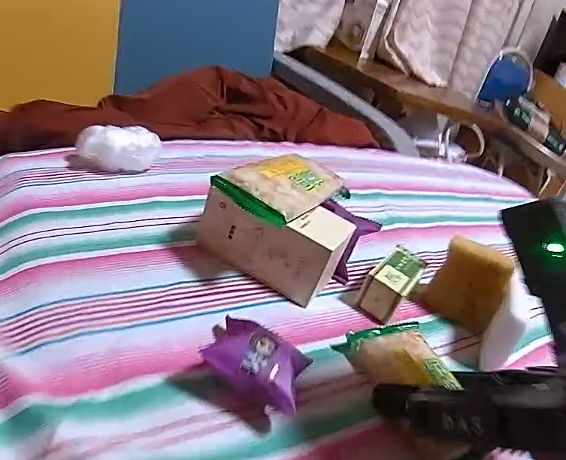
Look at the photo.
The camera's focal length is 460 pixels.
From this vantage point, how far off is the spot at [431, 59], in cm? Looks like 148.3 cm.
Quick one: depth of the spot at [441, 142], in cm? It's roughly 122.8 cm from the lens.
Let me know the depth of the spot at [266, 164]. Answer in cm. I'd estimate 31.8 cm.
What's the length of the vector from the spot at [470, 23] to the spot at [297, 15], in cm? Somewhere around 69.3 cm.
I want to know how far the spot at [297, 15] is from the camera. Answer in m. That's 1.246 m.
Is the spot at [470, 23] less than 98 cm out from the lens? No.
